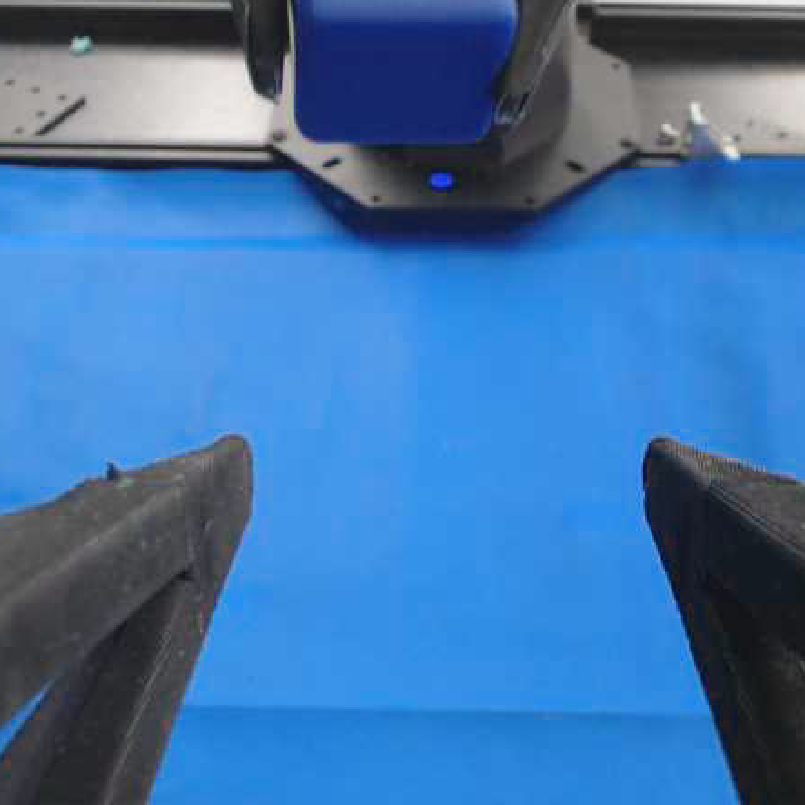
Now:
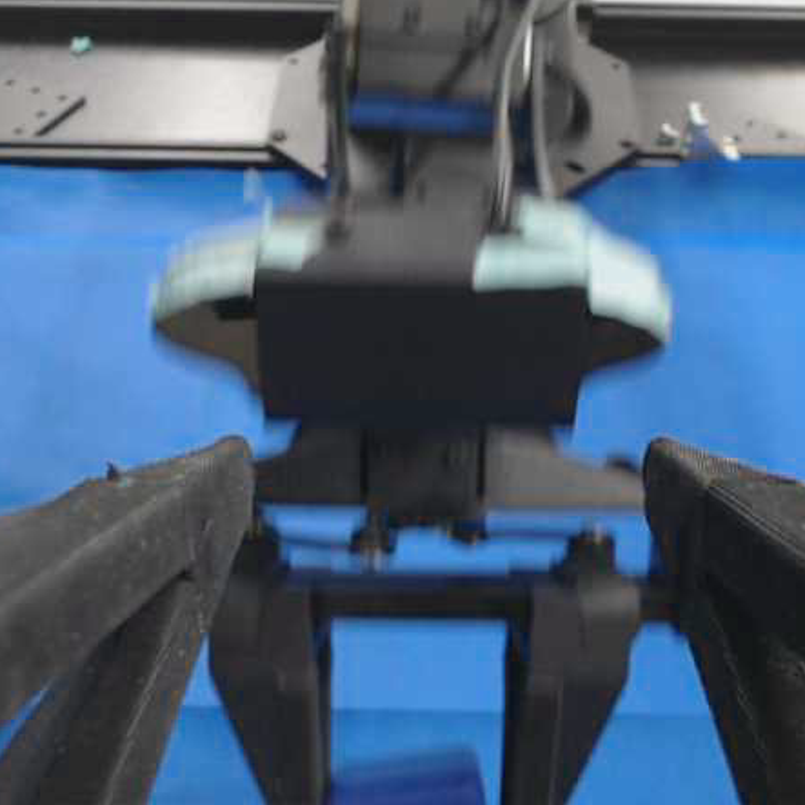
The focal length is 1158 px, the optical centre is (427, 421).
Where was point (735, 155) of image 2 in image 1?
[735, 155]
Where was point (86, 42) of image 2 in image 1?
[86, 42]
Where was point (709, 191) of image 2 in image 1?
[709, 192]
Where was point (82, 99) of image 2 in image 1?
[82, 98]
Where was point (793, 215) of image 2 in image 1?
[793, 215]
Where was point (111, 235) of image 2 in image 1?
[112, 235]
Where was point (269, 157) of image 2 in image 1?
[270, 156]
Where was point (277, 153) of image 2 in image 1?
[277, 153]
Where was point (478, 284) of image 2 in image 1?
moved
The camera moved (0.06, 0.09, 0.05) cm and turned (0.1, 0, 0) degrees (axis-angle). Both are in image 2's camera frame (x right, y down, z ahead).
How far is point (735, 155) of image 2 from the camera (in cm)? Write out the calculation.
Same point in image 1: (735, 155)
Lens distortion: small
Without the rotation = (735, 155) rotated by (-0.1, 0, 0) degrees = (735, 157)
Parallax in y = 157 - 155 = 2 px, too small to triangulate
Depth ≈ 60.9 cm
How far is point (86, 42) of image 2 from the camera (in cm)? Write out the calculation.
Same point in image 1: (86, 42)
Lens distortion: small
Without the rotation = (86, 42) rotated by (-0.1, 0, 0) degrees = (86, 44)
Parallax in y = 44 - 42 = 2 px, too small to triangulate
Depth ≈ 73.3 cm
